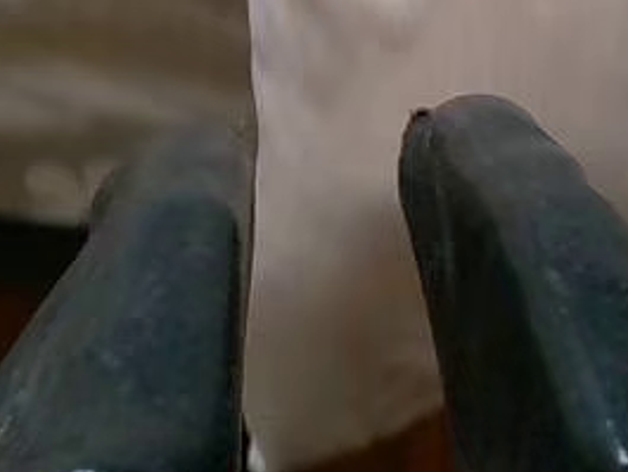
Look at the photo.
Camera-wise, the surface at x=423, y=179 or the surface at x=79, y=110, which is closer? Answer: The surface at x=423, y=179
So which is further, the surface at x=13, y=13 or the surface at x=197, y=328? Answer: The surface at x=13, y=13
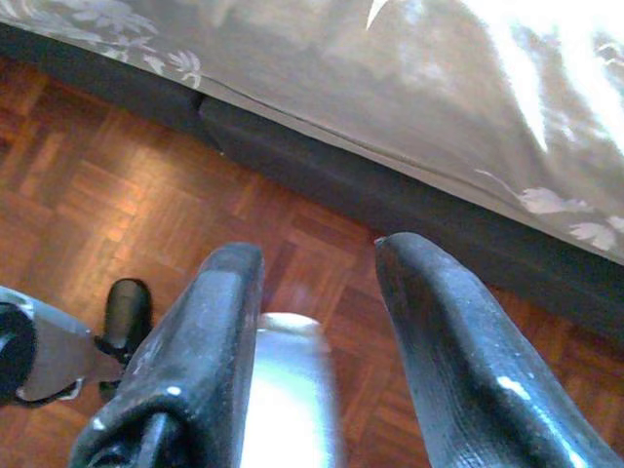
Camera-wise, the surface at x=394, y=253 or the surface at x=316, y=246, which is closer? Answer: The surface at x=394, y=253
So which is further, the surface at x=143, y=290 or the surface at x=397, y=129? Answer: The surface at x=143, y=290
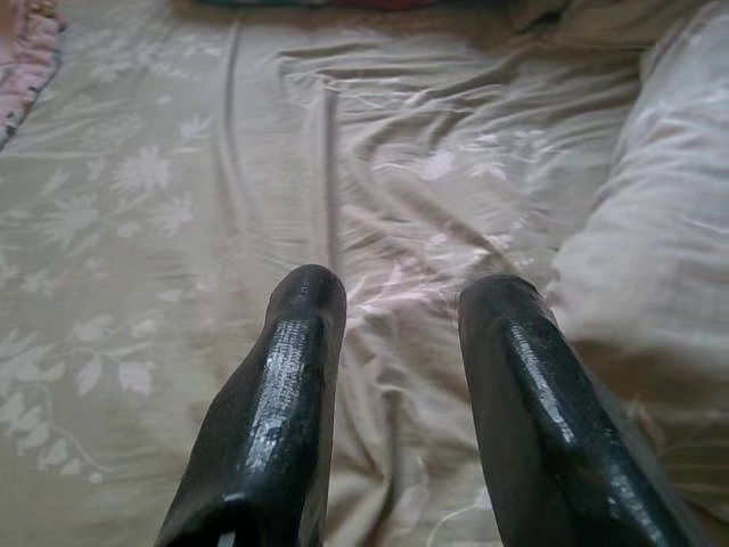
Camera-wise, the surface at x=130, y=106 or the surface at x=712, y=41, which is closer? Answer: The surface at x=712, y=41
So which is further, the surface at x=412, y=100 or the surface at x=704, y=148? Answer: The surface at x=412, y=100
